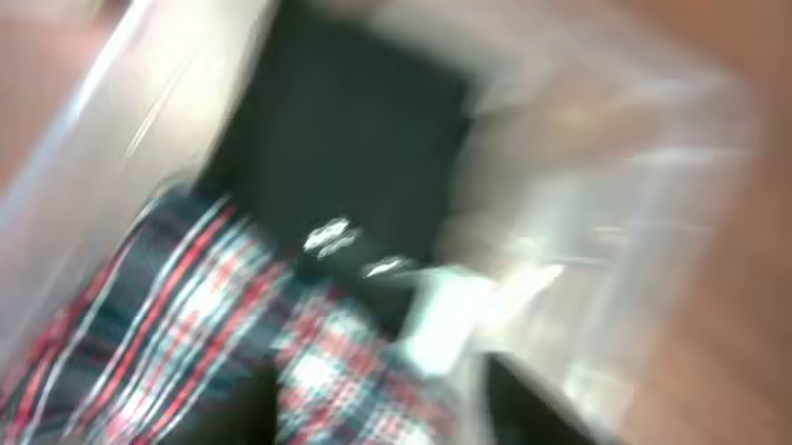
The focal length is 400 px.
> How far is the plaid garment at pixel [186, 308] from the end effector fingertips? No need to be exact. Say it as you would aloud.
eight inches
